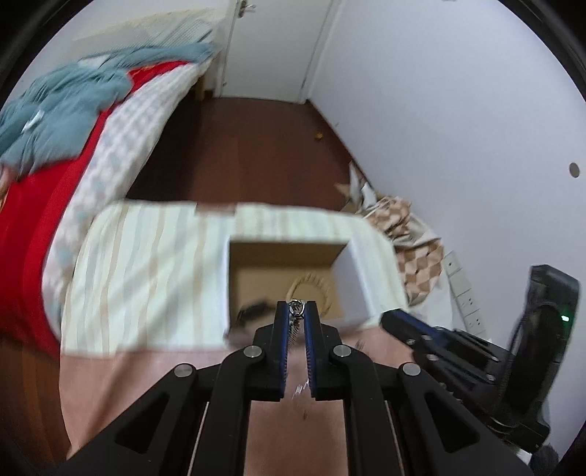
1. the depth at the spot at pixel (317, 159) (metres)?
1.403 metres.
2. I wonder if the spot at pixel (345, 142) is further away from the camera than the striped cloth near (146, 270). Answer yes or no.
Yes.
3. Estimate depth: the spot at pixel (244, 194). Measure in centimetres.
105.8 centimetres.
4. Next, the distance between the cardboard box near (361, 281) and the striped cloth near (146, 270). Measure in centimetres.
31.3 centimetres.
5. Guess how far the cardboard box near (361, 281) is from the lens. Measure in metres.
0.297 metres.
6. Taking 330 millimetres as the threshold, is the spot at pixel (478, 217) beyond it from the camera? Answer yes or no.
Yes.
